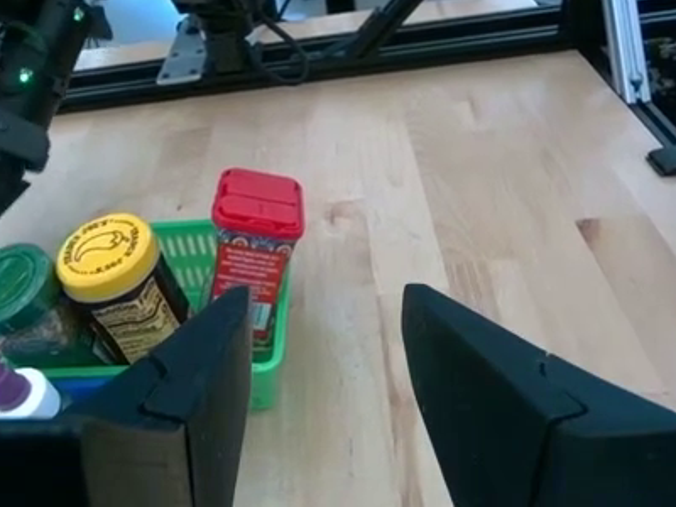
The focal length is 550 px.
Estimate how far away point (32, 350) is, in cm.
25.9
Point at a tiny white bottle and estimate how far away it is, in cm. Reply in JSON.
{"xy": [22, 396], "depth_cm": 21.6}
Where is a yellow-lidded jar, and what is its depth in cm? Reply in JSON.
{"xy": [117, 278], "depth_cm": 24.7}
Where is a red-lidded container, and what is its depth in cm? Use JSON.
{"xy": [259, 220], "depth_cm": 26.8}
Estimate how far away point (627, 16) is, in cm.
46.7
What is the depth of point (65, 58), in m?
0.382
